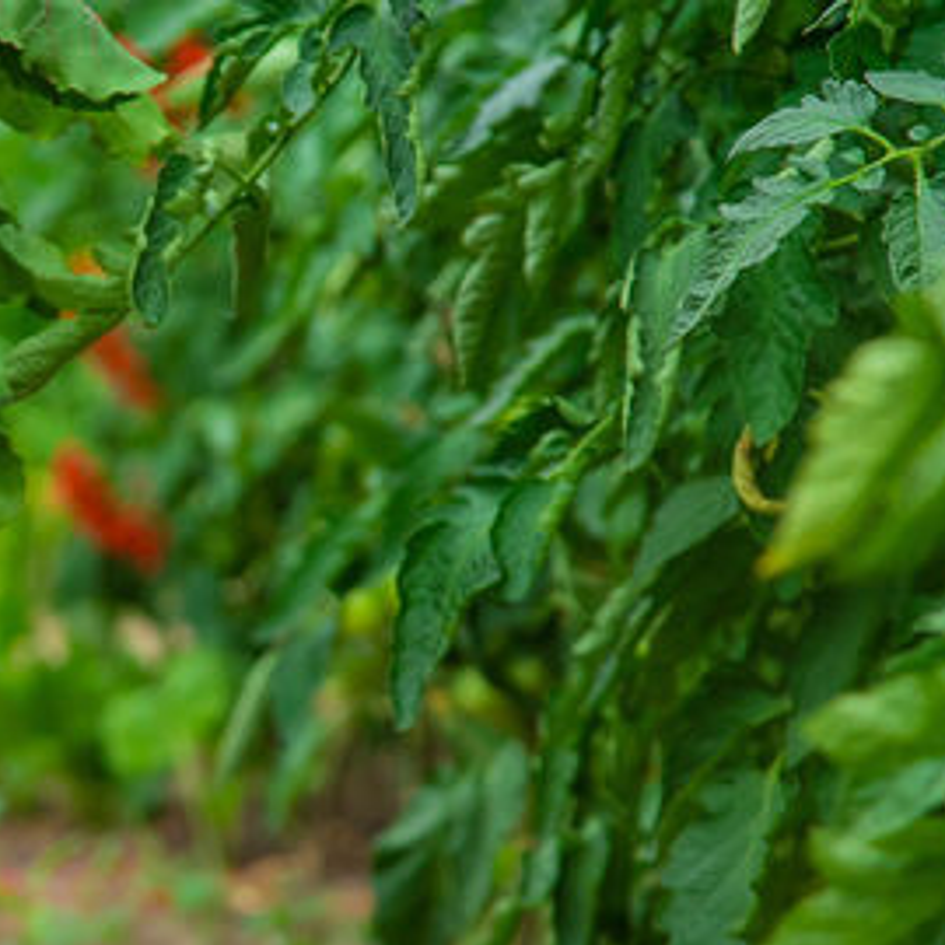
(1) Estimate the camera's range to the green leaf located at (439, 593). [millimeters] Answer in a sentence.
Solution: From where the picture was taken, the green leaf located at (439, 593) is about 1302 millimeters away.
